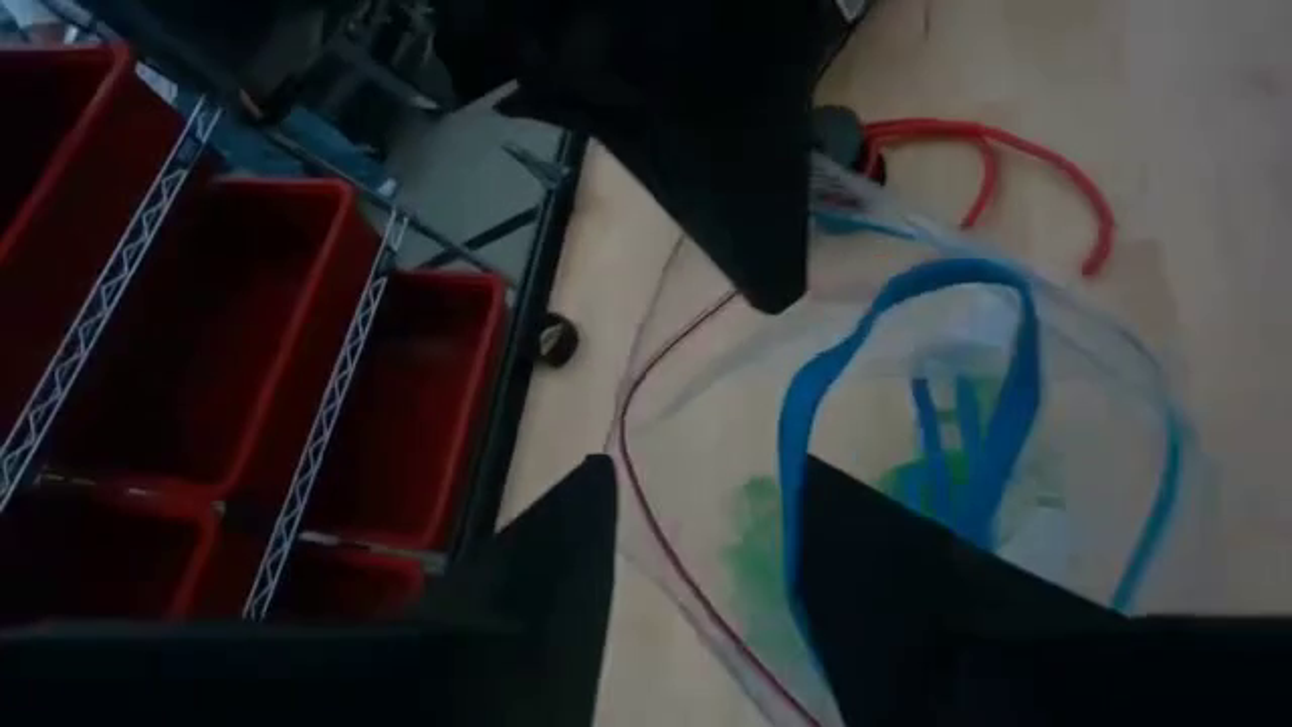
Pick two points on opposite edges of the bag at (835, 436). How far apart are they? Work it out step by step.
True span ≈ 24.9 cm
Edge pixels: (633, 502), (1136, 339)
Span in pixels = sqrt((1136 - 633)^2 + (502 - 339)^2) = 529 px
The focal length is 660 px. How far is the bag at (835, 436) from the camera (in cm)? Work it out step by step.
Distance from the camera = focal length * true span / span in pixels = 660 * 24.9 / 529 = 31.1 cm
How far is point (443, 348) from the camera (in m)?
1.400
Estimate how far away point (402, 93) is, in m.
3.193
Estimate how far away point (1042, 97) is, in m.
0.311
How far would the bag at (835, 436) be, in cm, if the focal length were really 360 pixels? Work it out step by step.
Distance from the camera = focal length * true span / span in pixels = 360 * 24.9 / 529 = 16.9 cm
